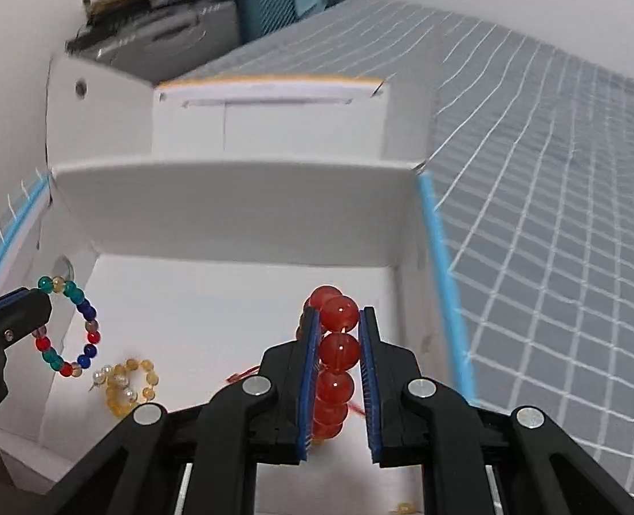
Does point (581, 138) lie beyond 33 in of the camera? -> no
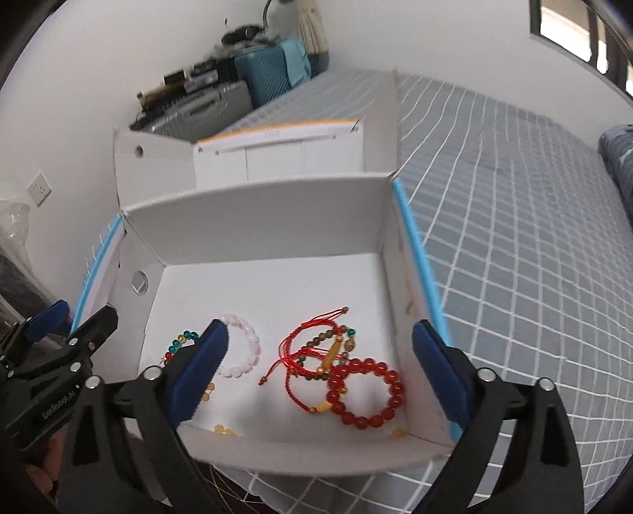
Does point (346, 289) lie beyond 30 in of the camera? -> no
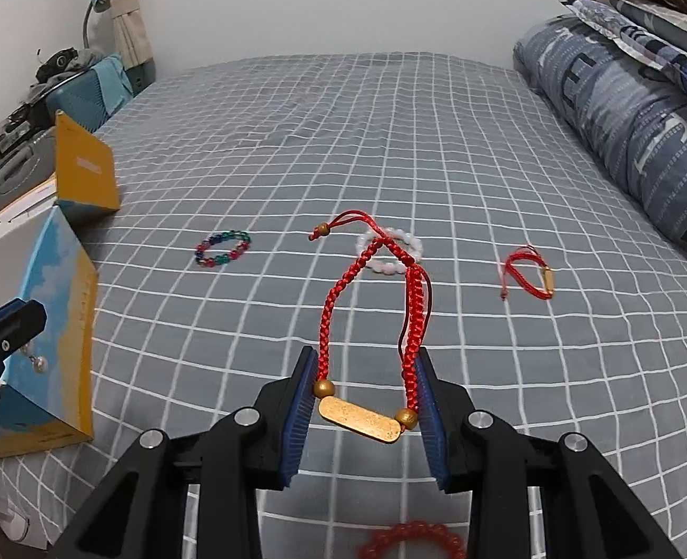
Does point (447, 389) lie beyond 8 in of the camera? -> no
